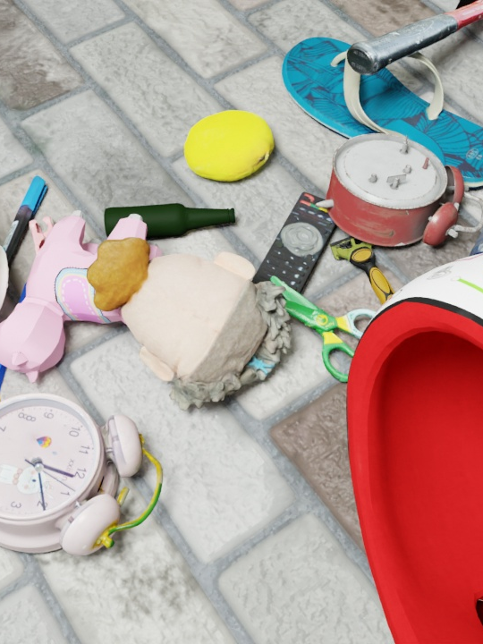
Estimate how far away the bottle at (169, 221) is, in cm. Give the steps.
Opposite edges: (104, 225), (235, 217)
Real size across the view ≈ 12.7 cm
Size in the image = √((235 − 104)² + (225 − 217)²) = 131 px
Focal length ≈ 820 px
Distance from the camera = focal length × real size ÷ size in the image = 820 × 12.7 ÷ 131 = 79.5 cm
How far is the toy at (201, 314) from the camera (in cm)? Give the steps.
Opposite edges: (94, 302), (284, 304)
Real size across the view ≈ 15.7 cm
Size in the image = √((284 − 94)² + (304 − 302)²) = 190 px
Distance from the camera = focal length × real size ÷ size in the image = 820 × 15.7 ÷ 190 = 67.8 cm
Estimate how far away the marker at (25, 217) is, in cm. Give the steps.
Opposite edges: (42, 179), (6, 256)
Real size across the view ≈ 8.3 cm
Size in the image = √((42 − 6)² + (256 − 179)²) = 85 px
Distance from the camera = focal length × real size ÷ size in the image = 820 × 8.3 ÷ 85 = 80.1 cm
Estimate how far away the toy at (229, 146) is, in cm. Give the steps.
Opposite edges: (183, 146), (274, 145)
Real size across the view ≈ 9.3 cm
Size in the image = √((274 − 183)² + (146 − 145)²) = 91 px
Distance from the camera = focal length × real size ÷ size in the image = 820 × 9.3 ÷ 91 = 83.8 cm
